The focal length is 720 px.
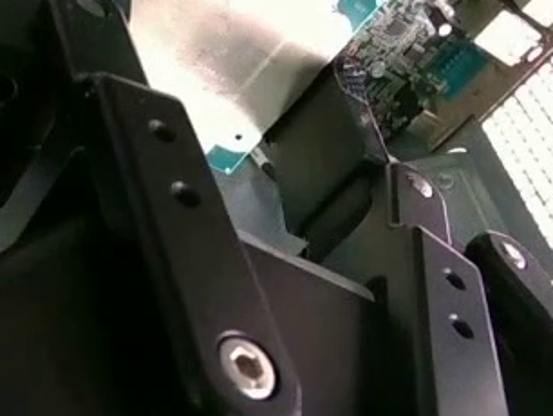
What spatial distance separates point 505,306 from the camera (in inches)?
4.86

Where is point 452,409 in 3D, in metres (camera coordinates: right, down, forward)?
(0.020, 0.023, 0.085)

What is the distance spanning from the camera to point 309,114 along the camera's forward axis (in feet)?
0.521

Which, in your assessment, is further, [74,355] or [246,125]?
[246,125]

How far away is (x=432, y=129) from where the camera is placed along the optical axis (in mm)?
364

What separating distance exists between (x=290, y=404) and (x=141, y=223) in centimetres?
2.4

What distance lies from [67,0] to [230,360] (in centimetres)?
6.6

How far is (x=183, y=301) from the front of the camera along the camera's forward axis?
71 millimetres

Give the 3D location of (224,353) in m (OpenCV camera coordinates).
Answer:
(-0.005, 0.014, 0.070)

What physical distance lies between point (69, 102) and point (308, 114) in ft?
0.244

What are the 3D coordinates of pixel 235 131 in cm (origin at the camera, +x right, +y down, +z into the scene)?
(-0.9, -1.7, 16.3)

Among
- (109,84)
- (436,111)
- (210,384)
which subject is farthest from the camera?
(436,111)

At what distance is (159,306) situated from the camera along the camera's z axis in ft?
0.232

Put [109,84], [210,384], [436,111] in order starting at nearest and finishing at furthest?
1. [210,384]
2. [109,84]
3. [436,111]

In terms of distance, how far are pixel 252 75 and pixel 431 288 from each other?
0.233 feet

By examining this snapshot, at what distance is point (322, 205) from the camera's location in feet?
0.480

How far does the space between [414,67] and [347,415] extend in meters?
0.281

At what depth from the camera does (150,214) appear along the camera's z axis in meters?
0.078

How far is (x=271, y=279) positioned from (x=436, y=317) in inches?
0.86

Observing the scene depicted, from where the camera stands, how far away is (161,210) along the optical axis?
0.079 metres

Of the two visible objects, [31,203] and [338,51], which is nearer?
[31,203]

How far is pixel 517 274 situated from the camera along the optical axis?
124 millimetres
